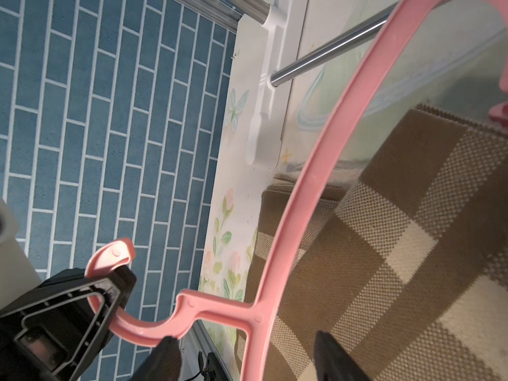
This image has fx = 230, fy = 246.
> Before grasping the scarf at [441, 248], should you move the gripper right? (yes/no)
Yes
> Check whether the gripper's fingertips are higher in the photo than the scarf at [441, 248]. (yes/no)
No.
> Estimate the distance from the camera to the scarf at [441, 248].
I'd estimate 13.3 centimetres.
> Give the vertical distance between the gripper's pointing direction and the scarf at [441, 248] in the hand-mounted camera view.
1.1 centimetres up.
